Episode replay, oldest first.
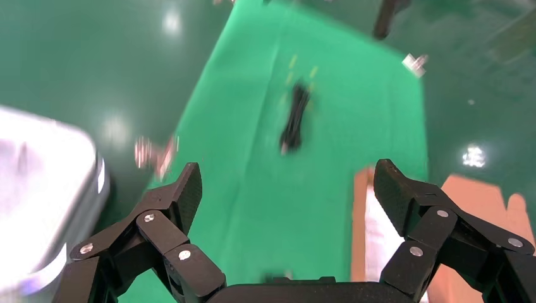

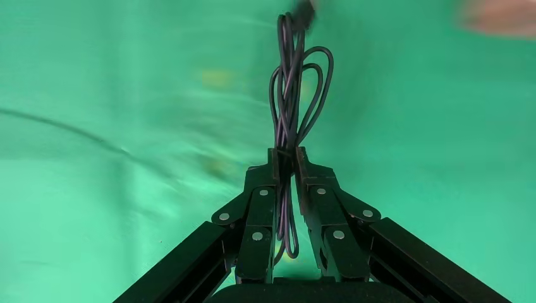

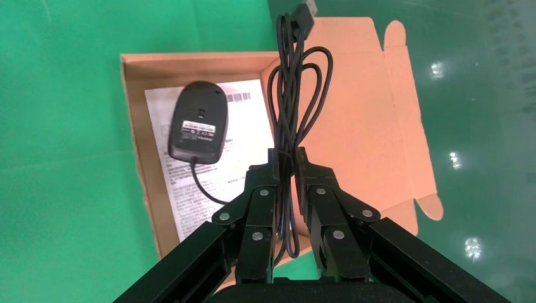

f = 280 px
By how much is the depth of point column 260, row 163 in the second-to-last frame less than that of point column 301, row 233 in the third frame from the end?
28 centimetres
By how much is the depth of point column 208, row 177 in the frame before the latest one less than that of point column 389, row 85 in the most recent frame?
23 centimetres
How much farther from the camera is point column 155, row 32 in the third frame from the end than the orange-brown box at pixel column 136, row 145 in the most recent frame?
27 centimetres
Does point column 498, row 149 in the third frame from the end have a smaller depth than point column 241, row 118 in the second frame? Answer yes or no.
no
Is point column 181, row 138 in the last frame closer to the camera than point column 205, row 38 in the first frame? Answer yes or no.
yes
